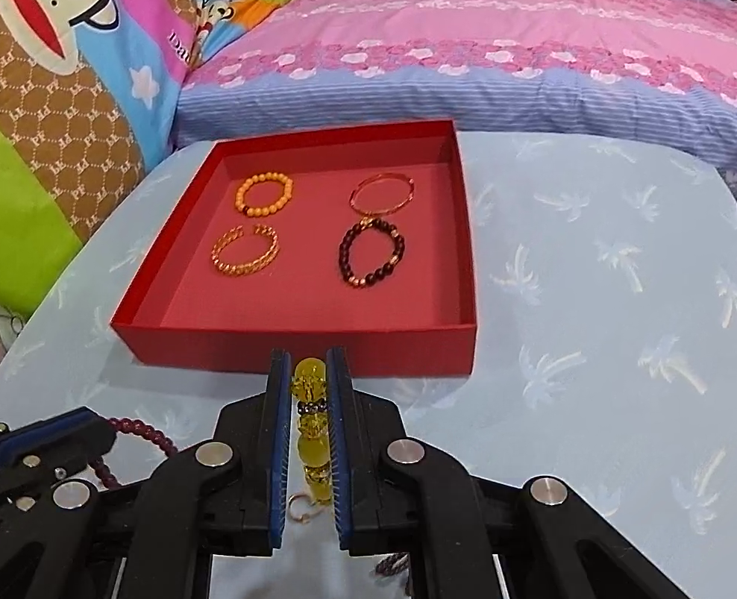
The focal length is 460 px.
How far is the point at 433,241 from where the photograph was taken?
1.203 feet

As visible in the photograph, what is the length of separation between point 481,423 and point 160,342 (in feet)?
0.70

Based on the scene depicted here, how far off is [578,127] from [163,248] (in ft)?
1.49

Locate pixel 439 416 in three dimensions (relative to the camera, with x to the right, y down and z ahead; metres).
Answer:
(0.044, 0.071, 0.271)

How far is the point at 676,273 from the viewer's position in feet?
1.00

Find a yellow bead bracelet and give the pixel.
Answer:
[310, 420]

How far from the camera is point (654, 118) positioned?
427mm

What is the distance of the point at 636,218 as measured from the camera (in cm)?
35.0

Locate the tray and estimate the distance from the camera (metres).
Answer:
(298, 337), 0.263 metres

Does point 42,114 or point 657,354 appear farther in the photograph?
point 42,114

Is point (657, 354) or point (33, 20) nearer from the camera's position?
point (657, 354)

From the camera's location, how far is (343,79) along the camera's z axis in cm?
52.5

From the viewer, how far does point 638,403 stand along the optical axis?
0.820 ft

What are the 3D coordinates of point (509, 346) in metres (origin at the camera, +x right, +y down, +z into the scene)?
(0.093, 0.032, 0.295)

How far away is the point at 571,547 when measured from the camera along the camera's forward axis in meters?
0.06

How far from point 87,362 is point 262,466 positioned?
323 mm

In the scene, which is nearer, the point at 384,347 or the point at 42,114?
the point at 384,347

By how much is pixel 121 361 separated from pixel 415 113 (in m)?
0.41

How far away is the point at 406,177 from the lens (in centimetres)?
42.3
